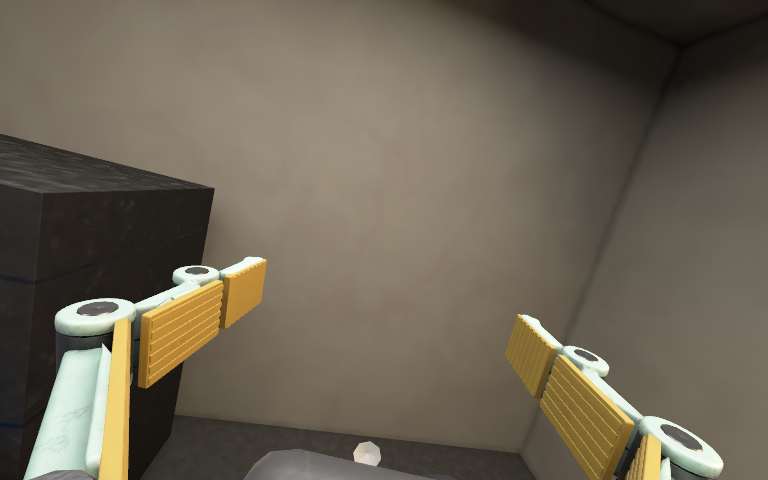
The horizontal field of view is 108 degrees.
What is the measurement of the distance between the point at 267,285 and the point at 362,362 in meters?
0.738

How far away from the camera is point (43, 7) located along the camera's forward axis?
3.973 feet

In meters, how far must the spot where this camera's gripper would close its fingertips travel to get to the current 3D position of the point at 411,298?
1.547

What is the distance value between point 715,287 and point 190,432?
269.2 cm

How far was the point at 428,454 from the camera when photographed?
6.035 feet

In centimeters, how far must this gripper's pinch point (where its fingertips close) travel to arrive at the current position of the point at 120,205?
93.1

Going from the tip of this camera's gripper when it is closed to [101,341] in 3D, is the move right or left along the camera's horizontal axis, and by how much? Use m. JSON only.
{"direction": "left", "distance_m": 0.100}

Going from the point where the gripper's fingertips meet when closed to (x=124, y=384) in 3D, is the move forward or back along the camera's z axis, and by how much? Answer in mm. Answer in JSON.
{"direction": "back", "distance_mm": 124}

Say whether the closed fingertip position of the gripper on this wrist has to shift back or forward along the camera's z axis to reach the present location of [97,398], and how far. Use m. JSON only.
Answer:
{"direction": "back", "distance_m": 0.129}

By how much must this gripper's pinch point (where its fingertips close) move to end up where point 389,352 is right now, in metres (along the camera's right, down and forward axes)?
(0.032, 0.650, 1.556)

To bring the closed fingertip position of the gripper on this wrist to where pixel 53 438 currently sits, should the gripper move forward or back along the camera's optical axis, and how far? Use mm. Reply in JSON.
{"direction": "back", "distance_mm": 132}

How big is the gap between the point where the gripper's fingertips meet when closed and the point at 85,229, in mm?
869

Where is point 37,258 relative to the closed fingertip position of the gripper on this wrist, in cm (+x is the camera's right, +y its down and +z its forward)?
(-71.7, -0.9, 38.5)

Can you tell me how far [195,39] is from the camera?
1.308 metres

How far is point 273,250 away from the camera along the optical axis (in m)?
1.539

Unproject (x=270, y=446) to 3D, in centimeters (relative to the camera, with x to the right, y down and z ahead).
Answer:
(-64.3, 117.0, 160.6)

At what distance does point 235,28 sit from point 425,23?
0.915 metres

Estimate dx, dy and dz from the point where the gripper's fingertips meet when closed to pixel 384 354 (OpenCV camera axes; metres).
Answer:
(0.001, 0.661, 1.554)

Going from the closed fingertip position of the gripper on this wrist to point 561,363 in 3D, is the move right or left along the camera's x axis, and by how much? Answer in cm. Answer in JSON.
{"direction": "right", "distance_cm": 8.7}

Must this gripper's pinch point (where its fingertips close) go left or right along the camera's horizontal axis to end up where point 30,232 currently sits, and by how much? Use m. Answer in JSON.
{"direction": "left", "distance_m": 0.716}
